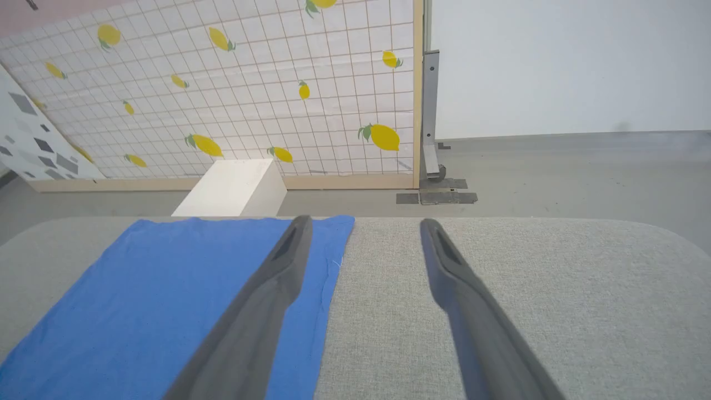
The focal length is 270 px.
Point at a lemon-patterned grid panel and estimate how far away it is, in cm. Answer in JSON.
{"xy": [249, 84], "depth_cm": 73.6}
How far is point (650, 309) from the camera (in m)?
0.236
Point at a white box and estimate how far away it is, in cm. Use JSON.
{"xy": [234, 189], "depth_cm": 81.6}
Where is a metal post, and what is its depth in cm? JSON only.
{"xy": [430, 111], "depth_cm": 88.7}
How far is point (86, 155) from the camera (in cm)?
101.8
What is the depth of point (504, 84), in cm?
82.4
